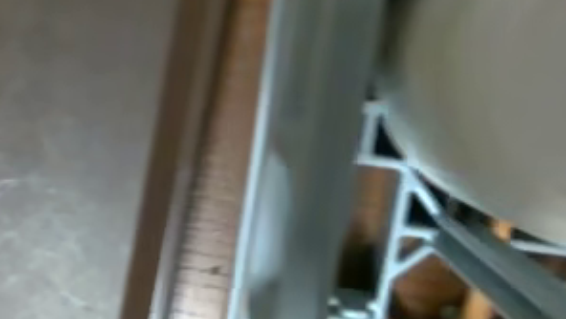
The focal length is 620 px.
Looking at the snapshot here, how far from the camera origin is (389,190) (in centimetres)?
19.7

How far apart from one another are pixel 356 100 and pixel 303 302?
3.4 centimetres

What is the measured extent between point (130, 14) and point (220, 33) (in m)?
0.028

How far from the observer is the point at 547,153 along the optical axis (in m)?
0.098

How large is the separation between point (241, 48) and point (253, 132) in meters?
0.026

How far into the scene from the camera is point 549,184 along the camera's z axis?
0.322ft

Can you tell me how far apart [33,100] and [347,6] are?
12.9 cm

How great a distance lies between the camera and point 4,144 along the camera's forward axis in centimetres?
19.0

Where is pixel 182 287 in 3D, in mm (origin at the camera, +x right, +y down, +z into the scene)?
(-34, 43, 202)

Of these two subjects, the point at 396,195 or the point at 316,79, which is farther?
the point at 396,195

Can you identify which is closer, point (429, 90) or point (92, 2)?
point (429, 90)

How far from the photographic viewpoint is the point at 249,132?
0.196 metres

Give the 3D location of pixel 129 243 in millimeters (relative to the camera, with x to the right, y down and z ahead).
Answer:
(-51, 28, 198)

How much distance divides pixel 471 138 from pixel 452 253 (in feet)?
0.276

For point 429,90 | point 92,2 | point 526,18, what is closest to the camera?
point 526,18

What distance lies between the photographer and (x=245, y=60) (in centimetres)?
19.1

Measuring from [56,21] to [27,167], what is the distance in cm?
4.6

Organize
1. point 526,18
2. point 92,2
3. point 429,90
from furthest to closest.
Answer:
point 92,2 > point 429,90 > point 526,18

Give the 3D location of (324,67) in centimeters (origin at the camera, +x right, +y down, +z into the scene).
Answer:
(0.6, -1.4, 9.5)

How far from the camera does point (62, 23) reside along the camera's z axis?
0.185 metres

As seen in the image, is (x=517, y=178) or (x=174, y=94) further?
(x=174, y=94)

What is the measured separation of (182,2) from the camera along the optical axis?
0.613 ft

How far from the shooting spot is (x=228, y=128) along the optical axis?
19.4cm
